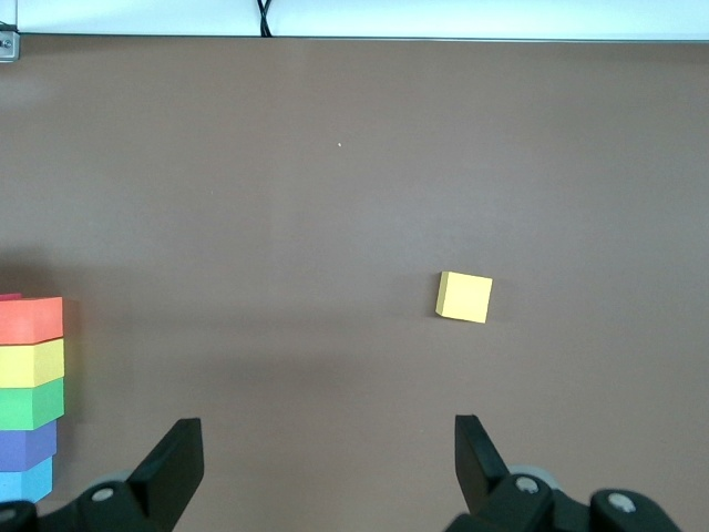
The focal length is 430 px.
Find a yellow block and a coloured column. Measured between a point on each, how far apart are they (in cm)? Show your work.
Yellow block: at (463, 294), depth ≈ 58.7 cm
Coloured column: at (30, 321), depth ≈ 60.3 cm
Difference across the image ≈ 61.1 cm
Depth difference = 60.3 - 58.7 = 1.6 cm
Total distance = sqrt(difference across the image^2 + depth difference^2) = sqrt(61.1^2 + 1.6^2) = 61.1 cm
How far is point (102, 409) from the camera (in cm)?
66.7
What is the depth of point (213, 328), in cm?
66.0
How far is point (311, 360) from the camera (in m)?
0.655
